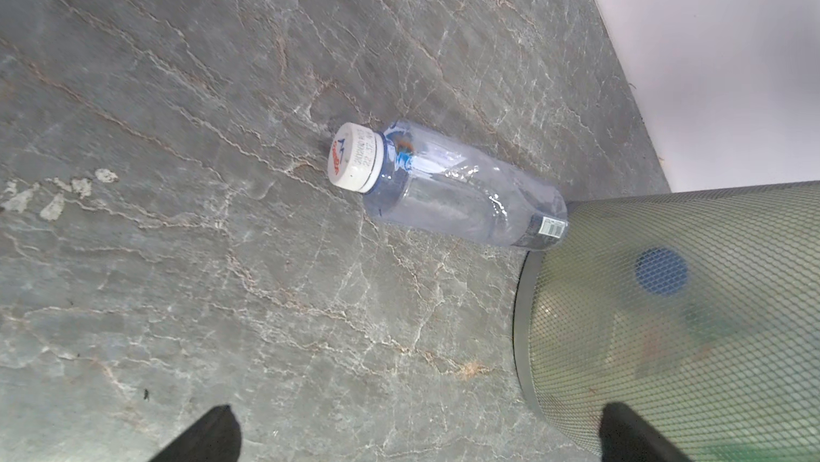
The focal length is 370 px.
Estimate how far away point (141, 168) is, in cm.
16.6
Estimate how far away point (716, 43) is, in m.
0.388
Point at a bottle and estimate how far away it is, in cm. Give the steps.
Position in the image: (458, 193)
Endpoints: (438, 232), (458, 142)
Apparent size = √((458 - 438)² + (232 - 142)²) = 92 px
True size ≈ 5.1 cm
Distance from the camera = focal length · true size / apparent size = 370 · 5.1 / 92 = 20.5 cm
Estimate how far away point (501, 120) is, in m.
0.304
